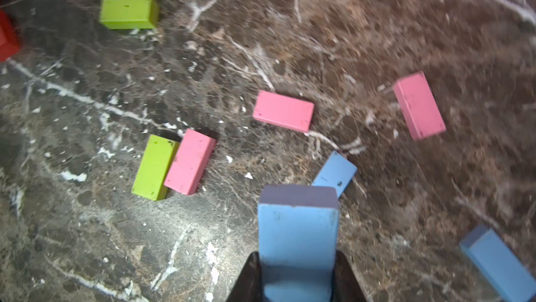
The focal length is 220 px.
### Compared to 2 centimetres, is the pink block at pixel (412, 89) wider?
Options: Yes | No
Yes

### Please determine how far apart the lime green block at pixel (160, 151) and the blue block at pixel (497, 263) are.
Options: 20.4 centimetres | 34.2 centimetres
34.2 centimetres

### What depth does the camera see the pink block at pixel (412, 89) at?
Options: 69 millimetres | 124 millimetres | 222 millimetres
222 millimetres

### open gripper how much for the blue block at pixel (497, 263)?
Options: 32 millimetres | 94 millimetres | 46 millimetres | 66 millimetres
32 millimetres

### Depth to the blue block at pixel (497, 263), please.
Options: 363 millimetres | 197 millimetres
197 millimetres

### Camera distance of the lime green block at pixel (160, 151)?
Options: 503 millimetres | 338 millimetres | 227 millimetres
227 millimetres

